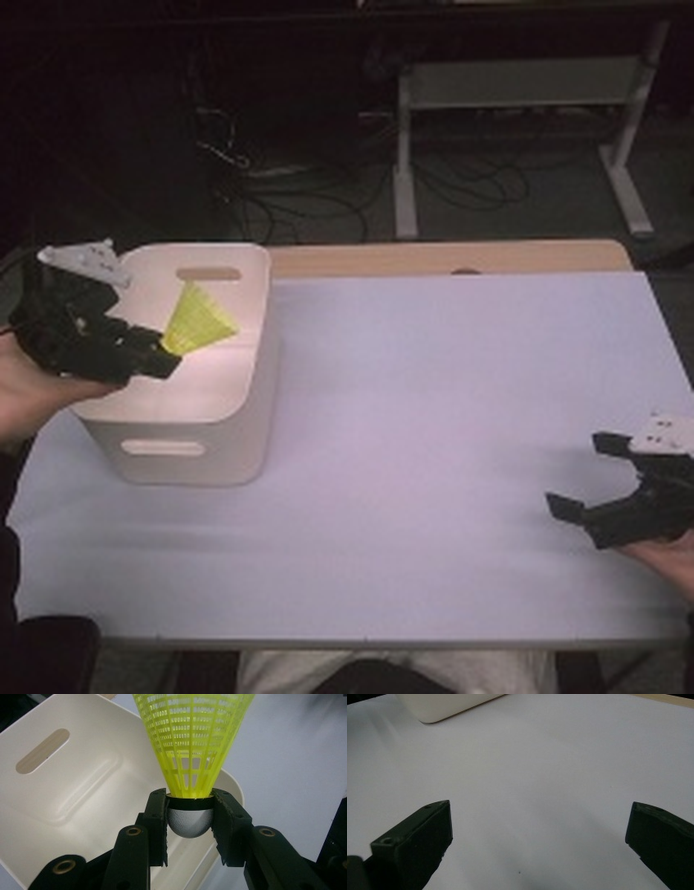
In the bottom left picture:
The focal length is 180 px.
(1) Under 50 cm from the camera, the bin near (61, 795)? Yes or no?
Solution: yes
(2) Tell me the distance from the viewpoint to the spot at pixel (60, 837). Roughly is fine.
Solution: ~29 cm
(3) Is the spot at pixel (263, 799) or is the spot at pixel (296, 707) the farther one from the camera?
Solution: the spot at pixel (296, 707)
(4) Tell me how far into the scene the spot at pixel (331, 838) sits, measured from the camera. Roughly is fine.
Solution: ~29 cm
(5) What's the distance from my viewpoint to the spot at pixel (241, 878)? Roughly is fine.
Solution: ~27 cm
(6) Tell me the distance from the camera to the spot at pixel (72, 816). Roughly is fine.
Solution: ~31 cm
(7) Compute the depth of the spot at pixel (70, 764) in camera coordinates. Roughly is fine.
Solution: ~28 cm
